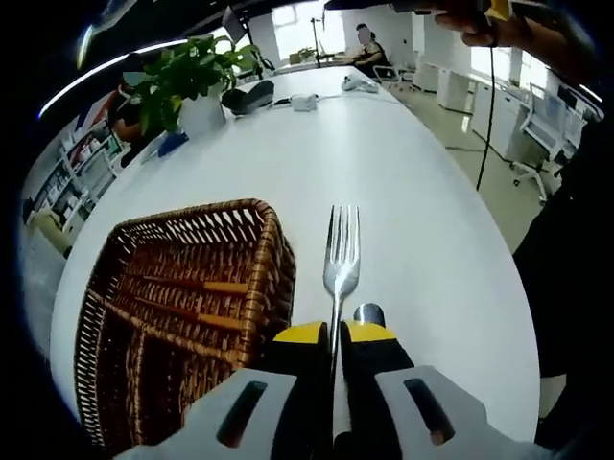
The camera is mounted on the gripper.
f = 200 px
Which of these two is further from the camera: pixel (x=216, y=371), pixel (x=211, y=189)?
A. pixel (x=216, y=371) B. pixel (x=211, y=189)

B

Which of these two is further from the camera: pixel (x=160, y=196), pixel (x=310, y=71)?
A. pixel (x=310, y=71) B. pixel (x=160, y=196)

A

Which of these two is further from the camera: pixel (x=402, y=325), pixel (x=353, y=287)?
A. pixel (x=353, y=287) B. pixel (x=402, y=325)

A

